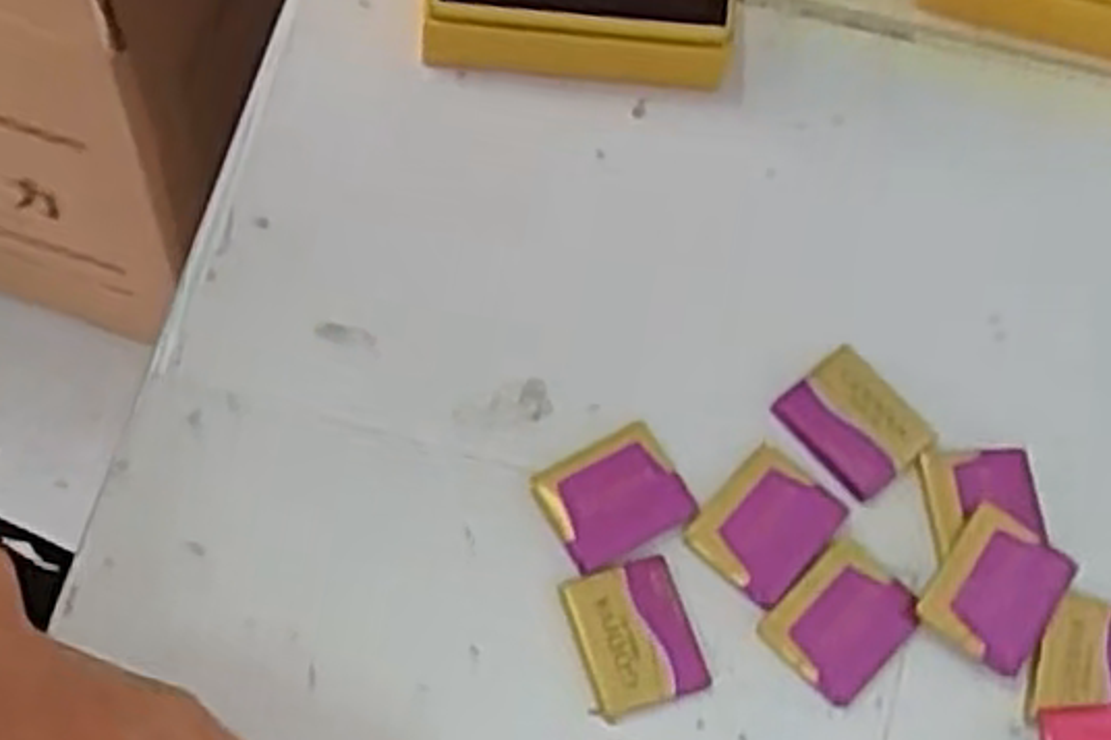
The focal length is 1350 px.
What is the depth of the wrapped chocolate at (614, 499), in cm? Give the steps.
Opposite edges: (555, 534), (675, 467)
Real span ≈ 4.0 cm
Span in the image = √((675 − 555)² + (534 − 467)²) = 137 px
Distance = focal length × real span ÷ span in the image = 1350 × 4.0 ÷ 137 = 39.4 cm
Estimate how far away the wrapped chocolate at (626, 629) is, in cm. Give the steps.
Opposite edges: (610, 566), (658, 711)
Real span ≈ 4.2 cm
Span in the image = √((658 − 610)² + (711 − 566)²) = 153 px
Distance = focal length × real span ÷ span in the image = 1350 × 4.2 ÷ 153 = 37.1 cm
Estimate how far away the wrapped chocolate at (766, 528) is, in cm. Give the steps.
Opposite edges: (813, 475), (721, 578)
Real span ≈ 3.9 cm
Span in the image = √((813 − 721)² + (578 − 475)²) = 138 px
Distance = focal length × real span ÷ span in the image = 1350 × 3.9 ÷ 138 = 38.2 cm
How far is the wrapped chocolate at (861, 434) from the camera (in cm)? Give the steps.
Opposite edges: (809, 367), (908, 473)
Real span ≈ 4.2 cm
Span in the image = √((908 − 809)² + (473 − 367)²) = 145 px
Distance = focal length × real span ÷ span in the image = 1350 × 4.2 ÷ 145 = 39.1 cm
